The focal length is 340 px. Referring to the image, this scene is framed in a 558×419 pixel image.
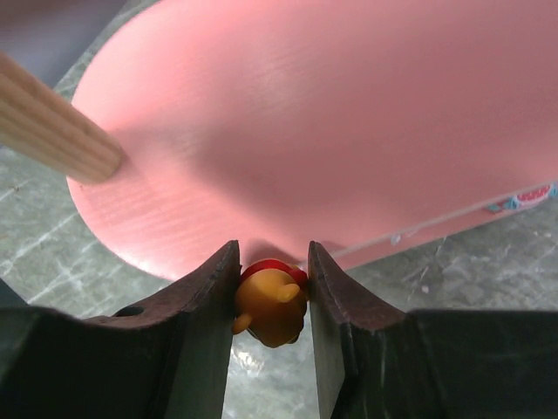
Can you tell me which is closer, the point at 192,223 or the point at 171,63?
the point at 192,223

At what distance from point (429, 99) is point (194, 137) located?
0.394ft

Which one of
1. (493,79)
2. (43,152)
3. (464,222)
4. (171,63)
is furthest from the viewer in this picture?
(464,222)

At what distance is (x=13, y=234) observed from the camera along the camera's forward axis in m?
0.400

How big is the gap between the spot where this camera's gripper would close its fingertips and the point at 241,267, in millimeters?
16

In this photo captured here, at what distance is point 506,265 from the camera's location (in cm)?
32.6

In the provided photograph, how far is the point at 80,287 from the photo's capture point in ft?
1.224

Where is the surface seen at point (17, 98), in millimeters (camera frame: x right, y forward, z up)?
(-98, 124, 40)

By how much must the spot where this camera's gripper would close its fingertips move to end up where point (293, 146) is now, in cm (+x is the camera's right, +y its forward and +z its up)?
(0.9, 2.2, 4.9)

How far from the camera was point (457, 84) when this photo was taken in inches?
6.64

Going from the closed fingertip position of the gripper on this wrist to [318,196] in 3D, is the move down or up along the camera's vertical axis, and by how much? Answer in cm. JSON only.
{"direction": "up", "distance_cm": 2.4}

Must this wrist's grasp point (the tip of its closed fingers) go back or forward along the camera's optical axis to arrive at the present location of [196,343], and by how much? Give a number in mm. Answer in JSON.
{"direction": "back", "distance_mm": 69}

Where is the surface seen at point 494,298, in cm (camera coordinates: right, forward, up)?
(19.7, 32.0, -8.5)

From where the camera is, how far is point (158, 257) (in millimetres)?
166

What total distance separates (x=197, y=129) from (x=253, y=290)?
10.0 cm

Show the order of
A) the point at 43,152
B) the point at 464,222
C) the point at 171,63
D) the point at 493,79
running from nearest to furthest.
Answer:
the point at 43,152 < the point at 493,79 < the point at 171,63 < the point at 464,222

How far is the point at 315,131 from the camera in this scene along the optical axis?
171mm

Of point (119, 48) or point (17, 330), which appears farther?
point (119, 48)

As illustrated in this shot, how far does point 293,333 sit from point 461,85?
0.143m

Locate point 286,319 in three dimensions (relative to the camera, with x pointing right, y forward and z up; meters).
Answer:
(0.000, 0.117, -0.038)

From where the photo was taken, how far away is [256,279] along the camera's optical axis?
11.8 cm

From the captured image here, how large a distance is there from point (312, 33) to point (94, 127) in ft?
0.403

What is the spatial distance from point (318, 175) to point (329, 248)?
3.6 centimetres

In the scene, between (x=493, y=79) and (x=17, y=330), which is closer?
(x=17, y=330)

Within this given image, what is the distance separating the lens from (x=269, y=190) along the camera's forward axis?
0.167 m

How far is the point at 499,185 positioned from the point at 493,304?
0.215 metres

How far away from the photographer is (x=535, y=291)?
1.041ft
